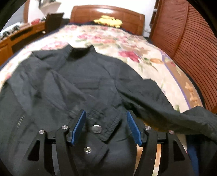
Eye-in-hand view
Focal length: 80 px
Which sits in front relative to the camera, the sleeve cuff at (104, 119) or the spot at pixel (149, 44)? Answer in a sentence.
I'd say the sleeve cuff at (104, 119).

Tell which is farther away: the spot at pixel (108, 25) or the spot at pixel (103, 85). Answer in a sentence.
That's the spot at pixel (108, 25).

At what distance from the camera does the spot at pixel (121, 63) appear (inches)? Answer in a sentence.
The depth is 12.1 inches.

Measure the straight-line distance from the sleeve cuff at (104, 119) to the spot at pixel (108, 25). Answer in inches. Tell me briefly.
About 57.3 inches.

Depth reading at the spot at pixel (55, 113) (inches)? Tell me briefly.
Roughly 5.7 inches.

